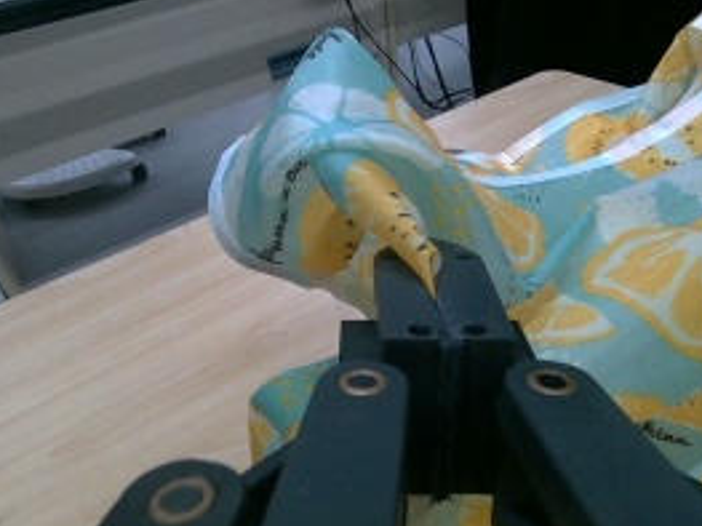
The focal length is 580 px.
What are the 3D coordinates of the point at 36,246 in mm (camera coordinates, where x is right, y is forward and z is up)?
(-899, 1668, 46)

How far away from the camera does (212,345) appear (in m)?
0.40

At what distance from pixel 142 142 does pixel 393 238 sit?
2218 millimetres

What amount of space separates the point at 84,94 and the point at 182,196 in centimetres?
52.8

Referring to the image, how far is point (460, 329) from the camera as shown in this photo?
0.274 ft

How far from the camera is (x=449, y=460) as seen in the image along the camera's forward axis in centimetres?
8.5

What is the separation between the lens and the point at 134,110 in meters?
1.38

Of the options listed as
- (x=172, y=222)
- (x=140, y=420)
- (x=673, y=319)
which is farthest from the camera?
(x=172, y=222)

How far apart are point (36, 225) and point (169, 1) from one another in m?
0.87

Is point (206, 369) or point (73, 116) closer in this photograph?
point (206, 369)

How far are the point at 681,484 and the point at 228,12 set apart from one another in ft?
4.87

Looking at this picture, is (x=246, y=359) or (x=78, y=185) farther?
(x=78, y=185)

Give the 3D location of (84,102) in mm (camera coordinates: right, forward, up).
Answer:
(-599, 1306, 360)

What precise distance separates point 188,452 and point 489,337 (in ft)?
0.94

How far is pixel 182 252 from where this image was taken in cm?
49.1

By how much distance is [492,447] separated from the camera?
83mm

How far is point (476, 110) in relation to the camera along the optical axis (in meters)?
0.63

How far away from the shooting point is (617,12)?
128.6 centimetres

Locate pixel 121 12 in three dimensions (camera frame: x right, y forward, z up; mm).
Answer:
(-493, 1245, 541)

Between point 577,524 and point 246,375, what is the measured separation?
33.1cm

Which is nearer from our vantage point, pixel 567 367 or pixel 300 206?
pixel 567 367

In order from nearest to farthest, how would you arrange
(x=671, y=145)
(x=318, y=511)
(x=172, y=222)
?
(x=318, y=511) → (x=671, y=145) → (x=172, y=222)

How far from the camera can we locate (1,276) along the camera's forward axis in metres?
1.36
